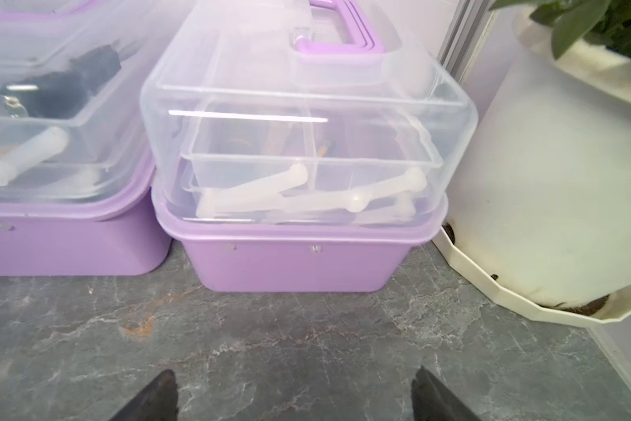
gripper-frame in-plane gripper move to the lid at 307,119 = Right 0.2in, up 3.1in.
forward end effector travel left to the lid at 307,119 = 2.5in.
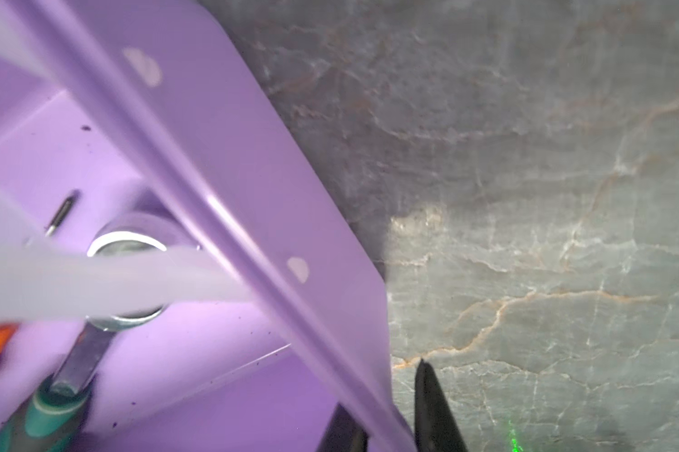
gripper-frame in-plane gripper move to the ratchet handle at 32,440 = Left 7.3in, down 3.3in.
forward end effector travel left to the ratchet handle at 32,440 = 1.2in.
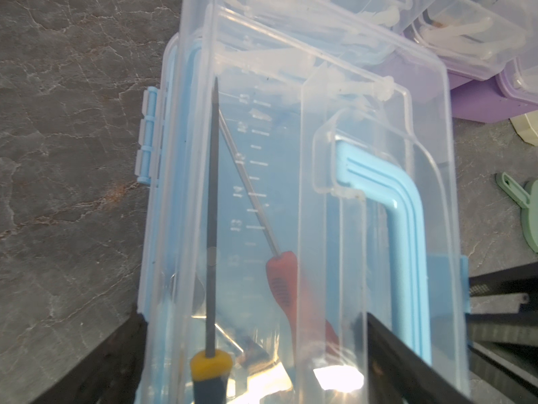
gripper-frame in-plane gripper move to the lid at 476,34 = Right 8.2in, up 4.7in.
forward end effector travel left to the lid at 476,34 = 7.0in.
